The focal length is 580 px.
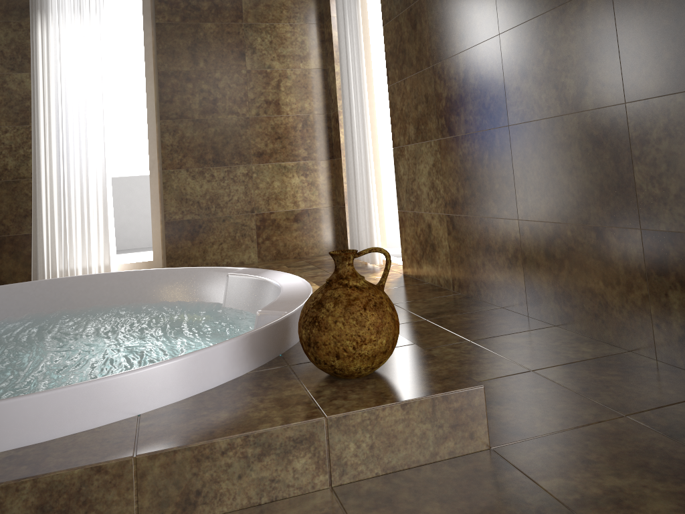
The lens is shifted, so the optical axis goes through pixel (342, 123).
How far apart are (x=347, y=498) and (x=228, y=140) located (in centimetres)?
338

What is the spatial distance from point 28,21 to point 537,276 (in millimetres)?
3615

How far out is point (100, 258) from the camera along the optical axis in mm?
3869

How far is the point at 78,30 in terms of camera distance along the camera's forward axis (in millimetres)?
4001

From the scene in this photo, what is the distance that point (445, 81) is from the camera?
2680 mm

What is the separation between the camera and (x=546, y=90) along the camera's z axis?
199 cm

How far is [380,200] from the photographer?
4.25 metres

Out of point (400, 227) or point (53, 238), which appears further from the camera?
point (53, 238)

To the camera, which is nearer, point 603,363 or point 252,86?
point 603,363

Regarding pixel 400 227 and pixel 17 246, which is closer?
pixel 400 227

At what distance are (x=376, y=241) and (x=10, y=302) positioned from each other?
195 centimetres

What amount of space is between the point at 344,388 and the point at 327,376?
0.30 ft

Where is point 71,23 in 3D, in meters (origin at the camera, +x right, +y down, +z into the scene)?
(-1.87, -0.69, 3.99)

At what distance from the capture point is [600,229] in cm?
177

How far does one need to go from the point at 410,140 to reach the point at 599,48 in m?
1.44

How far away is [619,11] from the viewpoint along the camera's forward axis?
5.44 feet

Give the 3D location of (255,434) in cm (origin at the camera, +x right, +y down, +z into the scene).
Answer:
(-15, 55, 103)

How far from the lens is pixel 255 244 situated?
4.22 m

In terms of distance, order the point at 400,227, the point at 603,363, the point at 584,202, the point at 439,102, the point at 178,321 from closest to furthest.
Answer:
the point at 603,363 → the point at 584,202 → the point at 178,321 → the point at 439,102 → the point at 400,227

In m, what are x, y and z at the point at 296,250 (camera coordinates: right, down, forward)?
(-0.34, 0.94, 4.30)

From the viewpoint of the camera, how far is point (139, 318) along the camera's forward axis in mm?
2246

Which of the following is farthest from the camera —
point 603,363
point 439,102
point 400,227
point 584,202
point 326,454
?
point 400,227

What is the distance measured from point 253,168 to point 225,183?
0.75ft
